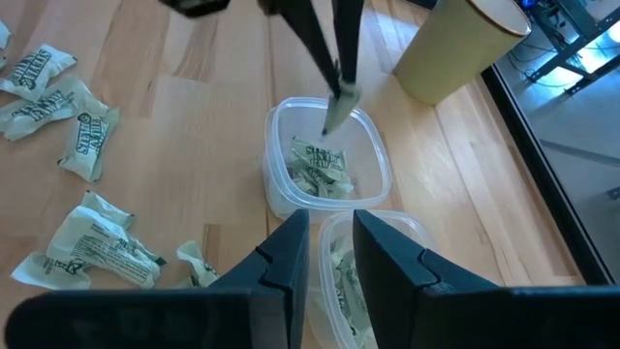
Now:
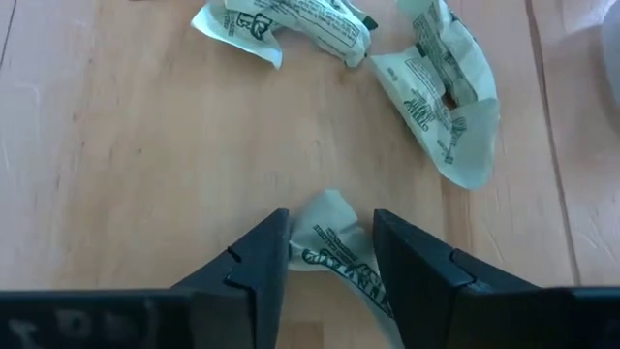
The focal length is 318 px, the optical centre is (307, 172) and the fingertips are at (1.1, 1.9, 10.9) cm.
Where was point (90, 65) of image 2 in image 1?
out of view
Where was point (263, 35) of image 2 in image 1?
[77, 271]
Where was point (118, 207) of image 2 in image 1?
out of view
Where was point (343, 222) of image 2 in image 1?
out of view
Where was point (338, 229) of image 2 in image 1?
out of view
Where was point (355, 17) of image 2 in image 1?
[149, 260]
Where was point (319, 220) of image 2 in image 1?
out of view
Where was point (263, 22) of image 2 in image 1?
[78, 263]
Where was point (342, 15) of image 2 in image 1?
[138, 262]
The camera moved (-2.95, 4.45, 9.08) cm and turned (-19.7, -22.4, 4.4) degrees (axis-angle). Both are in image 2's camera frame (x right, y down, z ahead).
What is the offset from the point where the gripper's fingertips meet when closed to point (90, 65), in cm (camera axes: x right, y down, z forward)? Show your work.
In image 1: out of view, so can't triangulate
Depth by eye ≈ 12.0 cm
Right of the camera = (x - centre x) * depth / focal length = (90 - 307) * 12.0 / 318 = -8.2 cm
Down from the camera = (y - centre y) * depth / focal length = (65 - 172) * 12.0 / 318 = -4.0 cm
From the fingertips = (right, down, depth) - fingertips = (-8.2, -4.0, 12.0) - (1.1, 1.9, 10.9) = (-9.3, -5.9, 1.1) cm
If I closed now, would that point be between the fingertips? no
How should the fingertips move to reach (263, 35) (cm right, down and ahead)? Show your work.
In image 1: (77, 271)
Lens distortion: small
Without the rotation = (77, 271) rotated by (19.7, 22.4, -4.4) degrees = (240, 161)
Shift in y = 161 - 35 = 126 px
Pixels from centre = 161 - 172 = -11 px
Depth = (focal length * move down - pixels from centre * move ahead) / shift = (318 * 4.45 - (-11) * 9.08) / 126 = (1415.1 - (-99.88)) / 126 = 1514.98 / 126 = 12.0 cm
Right of the camera = (x - centre x) * depth / focal length = (263 - 307) * 12.0 / 318 = -1.7 cm
Down from the camera = (y - centre y) * depth / focal length = (35 - 172) * 12.0 / 318 = -5.2 cm
From the fingertips = (right, down, depth) - fingertips = (-1.7, -5.2, 12.0) - (1.1, 1.9, 10.9) = (-2.8, -7.1, 1.1) cm
If I closed now, would that point be between the fingertips? no
